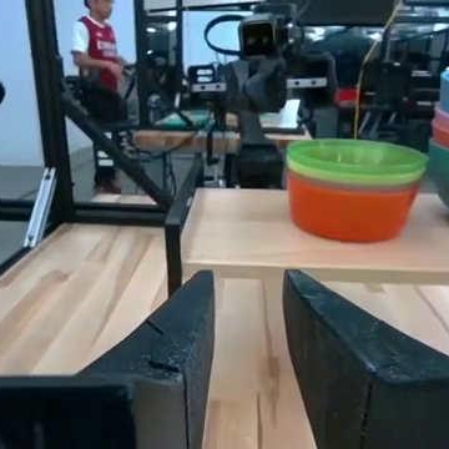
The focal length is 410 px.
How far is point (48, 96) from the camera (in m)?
0.674
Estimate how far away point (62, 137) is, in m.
0.708
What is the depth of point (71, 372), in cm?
42.8
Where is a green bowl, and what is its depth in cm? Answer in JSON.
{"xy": [347, 178], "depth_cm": 32.2}
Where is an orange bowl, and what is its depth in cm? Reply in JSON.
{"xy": [347, 216], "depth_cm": 33.0}
